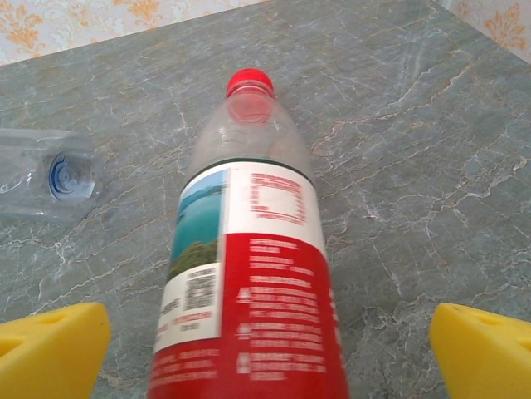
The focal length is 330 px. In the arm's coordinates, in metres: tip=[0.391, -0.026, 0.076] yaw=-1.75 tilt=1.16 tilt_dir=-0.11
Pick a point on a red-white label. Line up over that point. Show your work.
Red-white label: at (247, 330)
Where the gripper would land: (270, 319)
Offset right in the picture: about -0.007 m
Offset up in the picture: about -0.003 m
Picture right, in the arm's axes = (cos(yaw), sin(yaw)) = (cos(-1.75), sin(-1.75)) = (-0.178, -0.984)
Picture up, in the arm's axes = (-sin(yaw), cos(yaw)) = (0.984, -0.178)
Move = offset right * picture right + offset up * picture up = -0.007 * (-0.178, -0.984) + (-0.003) * (0.984, -0.178) = (-0.002, 0.007) m
Goal = tip + move = (0.391, -0.026) + (-0.002, 0.007) = (0.389, -0.019) m
Length of the move = sqrt((-0.002)^2 + 0.007^2) = 0.007 m
Already lined up (within 0.02 m)? 0.007 < 0.02, so yes
